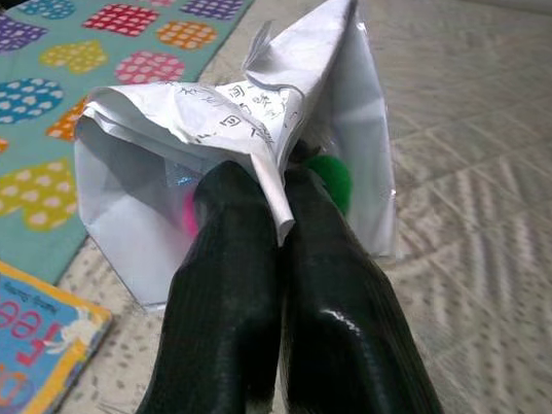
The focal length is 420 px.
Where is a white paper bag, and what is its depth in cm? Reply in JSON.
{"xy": [309, 87], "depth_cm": 11.2}
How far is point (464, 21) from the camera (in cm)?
104.4
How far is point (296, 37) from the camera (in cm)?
12.4
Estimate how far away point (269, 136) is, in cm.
10.3
